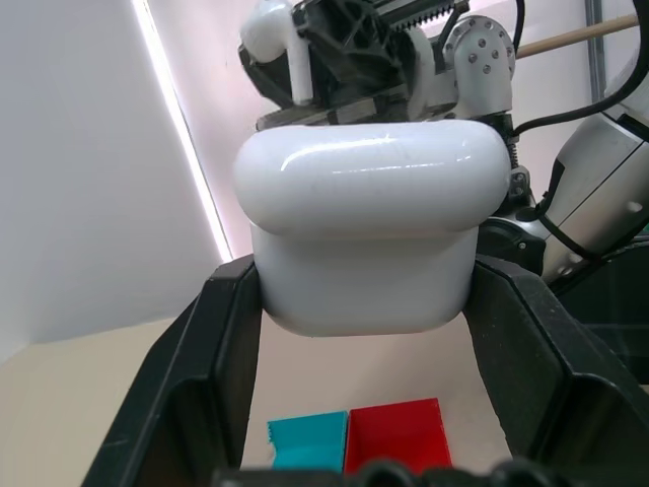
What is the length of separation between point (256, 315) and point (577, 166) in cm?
27.6

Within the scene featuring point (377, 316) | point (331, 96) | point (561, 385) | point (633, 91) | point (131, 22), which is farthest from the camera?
point (131, 22)

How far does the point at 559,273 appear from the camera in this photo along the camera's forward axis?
12.08 inches

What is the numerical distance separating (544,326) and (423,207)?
0.093 ft

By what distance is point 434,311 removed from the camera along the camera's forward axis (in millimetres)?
90

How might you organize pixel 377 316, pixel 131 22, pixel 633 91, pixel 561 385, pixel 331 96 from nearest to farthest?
1. pixel 561 385
2. pixel 377 316
3. pixel 331 96
4. pixel 633 91
5. pixel 131 22

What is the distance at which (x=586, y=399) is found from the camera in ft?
0.20

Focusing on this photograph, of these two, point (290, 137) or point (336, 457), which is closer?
point (290, 137)

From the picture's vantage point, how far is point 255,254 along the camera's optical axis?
88 mm

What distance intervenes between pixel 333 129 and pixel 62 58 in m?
1.03

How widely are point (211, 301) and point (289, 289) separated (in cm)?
2.0

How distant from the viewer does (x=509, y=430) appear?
0.07 m

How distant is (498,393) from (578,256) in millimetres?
267

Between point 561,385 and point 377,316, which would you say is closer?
point 561,385

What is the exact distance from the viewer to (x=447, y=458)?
282 millimetres

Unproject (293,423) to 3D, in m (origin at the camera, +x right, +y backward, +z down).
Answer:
(-0.025, -0.327, 0.148)

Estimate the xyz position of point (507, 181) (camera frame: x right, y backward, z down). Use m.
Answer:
(0.034, -0.074, -0.012)

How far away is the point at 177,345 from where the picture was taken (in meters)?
0.07

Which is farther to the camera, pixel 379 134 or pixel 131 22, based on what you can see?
pixel 131 22

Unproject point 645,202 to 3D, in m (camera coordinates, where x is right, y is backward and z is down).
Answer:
(0.208, -0.254, -0.028)

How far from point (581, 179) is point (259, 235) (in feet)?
0.90

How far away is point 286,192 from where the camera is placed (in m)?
0.07

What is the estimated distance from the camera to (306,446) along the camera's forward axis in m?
0.33
